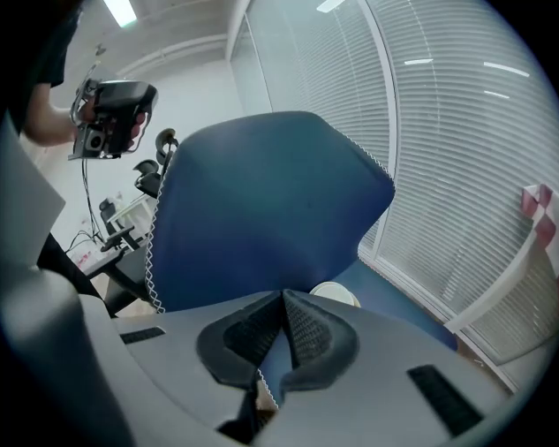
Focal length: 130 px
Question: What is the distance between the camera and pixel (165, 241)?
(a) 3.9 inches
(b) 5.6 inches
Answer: b

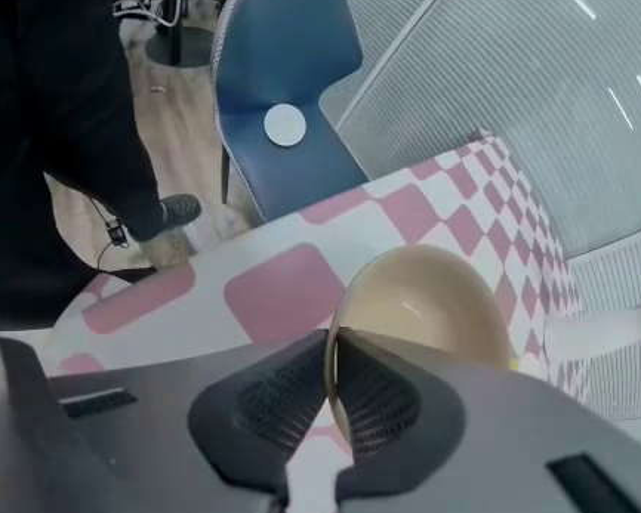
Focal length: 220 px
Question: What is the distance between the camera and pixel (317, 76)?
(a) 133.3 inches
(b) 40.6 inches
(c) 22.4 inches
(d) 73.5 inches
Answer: c

